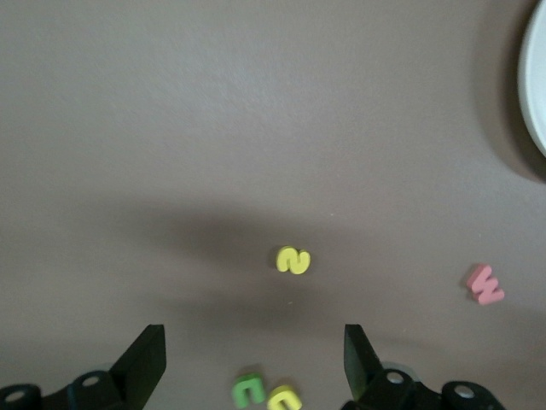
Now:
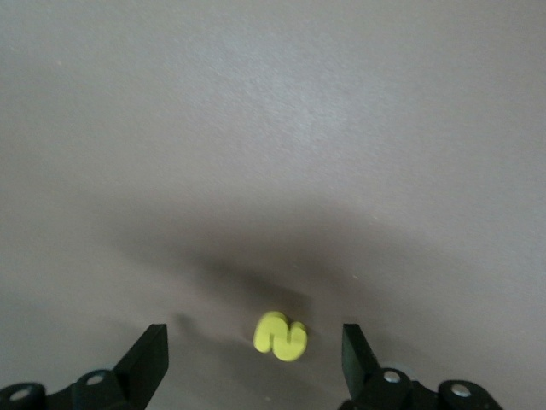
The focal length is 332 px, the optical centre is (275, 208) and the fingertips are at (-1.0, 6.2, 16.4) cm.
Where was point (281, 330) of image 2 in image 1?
[294, 255]
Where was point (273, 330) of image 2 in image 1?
[289, 256]
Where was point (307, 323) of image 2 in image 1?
[309, 250]
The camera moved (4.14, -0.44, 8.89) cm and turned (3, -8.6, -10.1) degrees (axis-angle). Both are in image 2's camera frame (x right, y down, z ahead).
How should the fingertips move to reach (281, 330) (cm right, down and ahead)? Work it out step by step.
Same point in image 1: (294, 255)
Lens distortion: small
With the camera's turn undone = (294, 255) rotated by (-3, 8.6, 10.1) degrees = (335, 281)
Parallax in x = 335 - 281 = 54 px
Pixels from centre = 335 - 275 = 60 px
Depth = (focal length * move right - pixels from centre * move ahead) / parallax = (332 * 4.14 - 60 * 8.89) / 54 = (1374.48 - 533.4) / 54 = 841.08 / 54 = 15.6 cm
Right of the camera = (x - centre x) * depth / focal length = (281 - 275) * 15.6 / 332 = 0.3 cm
Down from the camera = (y - centre y) * depth / focal length = (330 - 208) * 15.6 / 332 = 5.7 cm
Offset = (right, down, depth) - fingertips = (0.3, 5.7, 15.6) - (-1.0, 6.2, 16.4) = (1.3, -0.5, -0.8) cm
Between the fingers? yes
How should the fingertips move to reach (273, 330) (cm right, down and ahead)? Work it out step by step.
Same point in image 1: (289, 256)
Lens distortion: small
With the camera's turn undone = (289, 256) rotated by (-3, 8.6, 10.1) degrees = (329, 281)
Parallax in x = 329 - 273 = 56 px
Pixels from centre = 329 - 275 = 54 px
Depth = (focal length * move right - pixels from centre * move ahead) / parallax = (332 * 4.14 - 54 * 8.89) / 56 = (1374.48 - 480.06) / 56 = 894.42 / 56 = 16.0 cm
Right of the camera = (x - centre x) * depth / focal length = (273 - 275) * 16.0 / 332 = -0.1 cm
Down from the camera = (y - centre y) * depth / focal length = (330 - 208) * 16.0 / 332 = 5.9 cm
Offset = (right, down, depth) - fingertips = (-0.1, 5.9, 16.0) - (-1.0, 6.2, 16.4) = (0.9, -0.3, -0.4) cm
Between the fingers? yes
